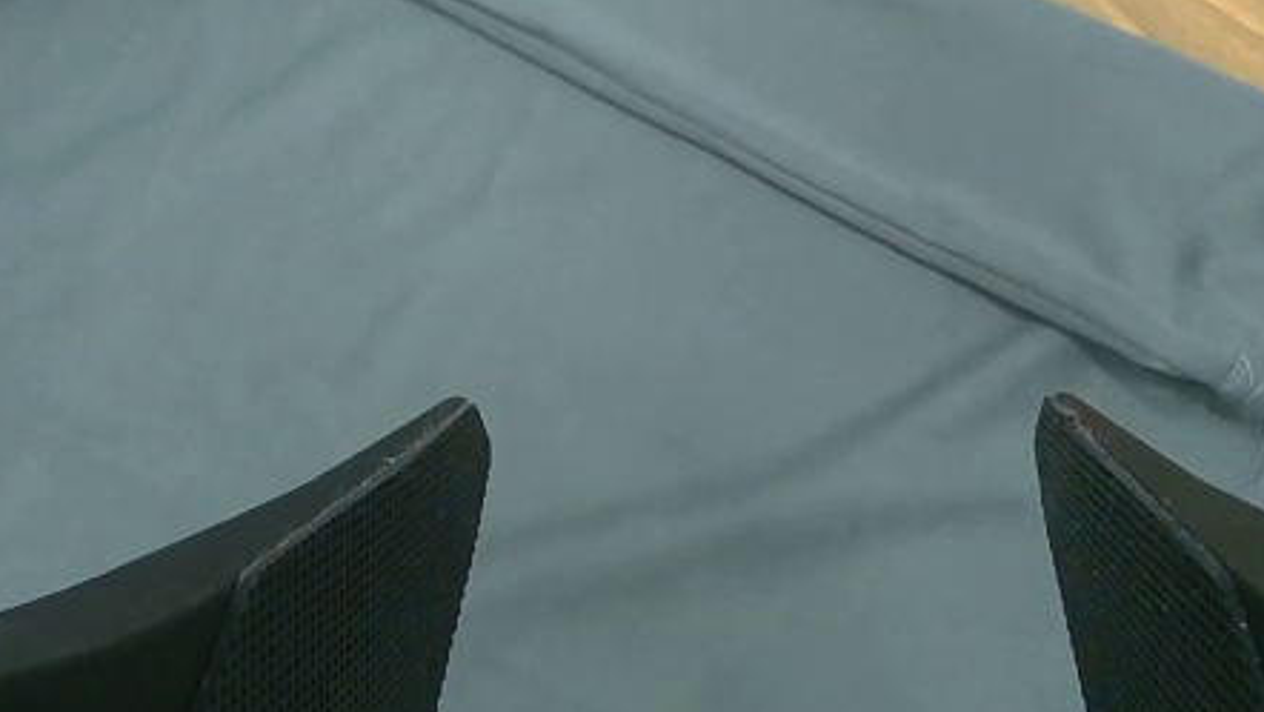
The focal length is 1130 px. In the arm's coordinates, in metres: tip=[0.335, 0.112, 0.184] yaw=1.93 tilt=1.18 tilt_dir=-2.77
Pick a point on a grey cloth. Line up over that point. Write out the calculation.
Grey cloth: pixel (338, 84)
Where the gripper would land: (798, 529)
Gap right in the image ≈ -0.144 m
Gap up in the image ≈ 0.139 m
Image right, in the arm's axes = (cos(yaw), sin(yaw)) = (cos(1.93), sin(1.93)) = (-0.352, 0.936)
Image up, in the arm's axes = (-sin(yaw), cos(yaw)) = (-0.936, -0.352)
Move = gap right × image right + gap up × image up = -0.144 × (-0.352, 0.936) + 0.139 × (-0.936, -0.352) = (-0.079, -0.184) m
Goal = tip + move = (0.335, 0.112) + (-0.079, -0.184) = (0.256, -0.072) m
Distance to move = √((-0.079)² + (-0.184)²) = 0.200 m
Lined up already (within 0.02 m)? 0.200 ≥ 0.02, so no
